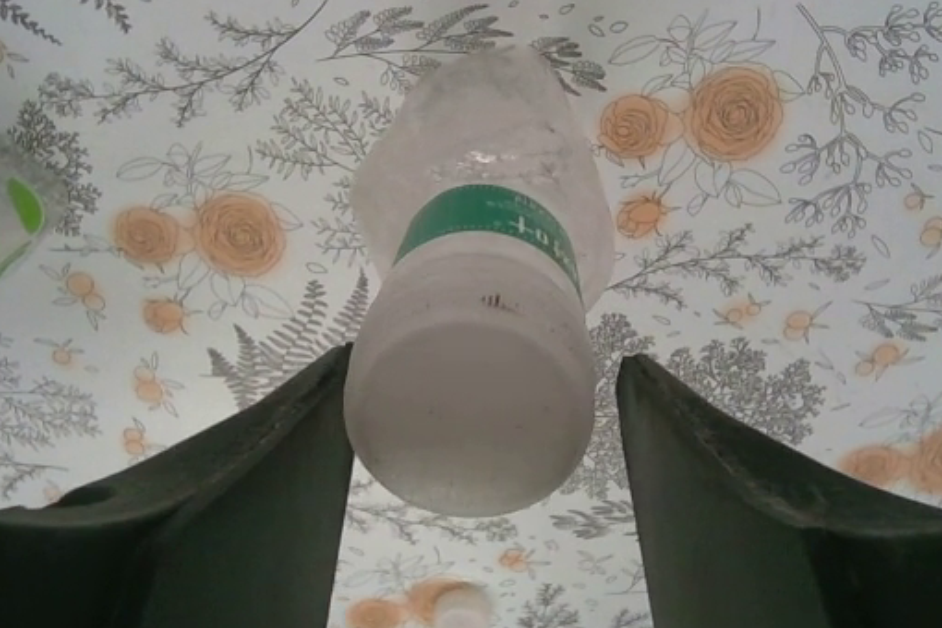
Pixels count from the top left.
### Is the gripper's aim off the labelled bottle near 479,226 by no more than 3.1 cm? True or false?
true

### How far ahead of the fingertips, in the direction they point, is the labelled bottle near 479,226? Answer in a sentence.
Looking down the gripper's axis, the fingertips are behind the labelled bottle near 479,226 by 2.3 cm.

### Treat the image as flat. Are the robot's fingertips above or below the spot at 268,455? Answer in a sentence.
The robot's fingertips appear above the spot at 268,455 in the image.

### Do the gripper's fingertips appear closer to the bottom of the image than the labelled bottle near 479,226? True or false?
True.

